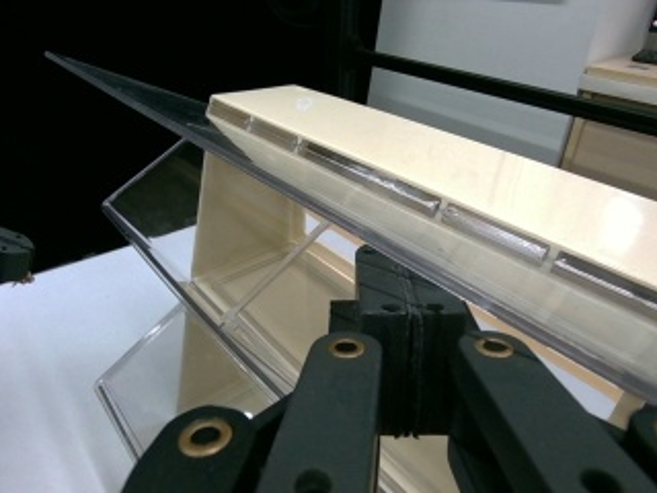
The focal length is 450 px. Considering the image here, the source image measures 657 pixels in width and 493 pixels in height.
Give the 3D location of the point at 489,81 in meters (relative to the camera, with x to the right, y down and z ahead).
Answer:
(0.371, -0.381, 1.004)

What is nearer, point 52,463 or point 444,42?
point 52,463

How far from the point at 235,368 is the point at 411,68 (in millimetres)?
1001

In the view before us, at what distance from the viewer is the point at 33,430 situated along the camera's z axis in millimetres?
364

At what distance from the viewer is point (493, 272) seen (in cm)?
10.8

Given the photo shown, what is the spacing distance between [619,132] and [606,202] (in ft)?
4.070

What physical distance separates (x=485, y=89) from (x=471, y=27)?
17.20 inches

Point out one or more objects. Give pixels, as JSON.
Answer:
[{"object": "clear lip", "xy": [350, 196]}]

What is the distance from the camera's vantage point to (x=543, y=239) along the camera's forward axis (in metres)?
0.138

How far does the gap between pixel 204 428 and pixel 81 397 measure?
1.310 ft

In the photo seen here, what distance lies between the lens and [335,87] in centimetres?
128.2

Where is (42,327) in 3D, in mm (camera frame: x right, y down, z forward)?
(-289, 82, 465)

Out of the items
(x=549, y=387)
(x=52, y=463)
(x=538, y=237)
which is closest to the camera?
(x=549, y=387)

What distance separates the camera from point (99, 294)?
0.511 meters

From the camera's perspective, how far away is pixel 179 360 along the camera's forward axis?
0.356 metres

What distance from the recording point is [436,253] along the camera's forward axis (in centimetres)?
10.8

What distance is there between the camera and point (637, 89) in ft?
3.502

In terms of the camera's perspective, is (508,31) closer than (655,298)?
No
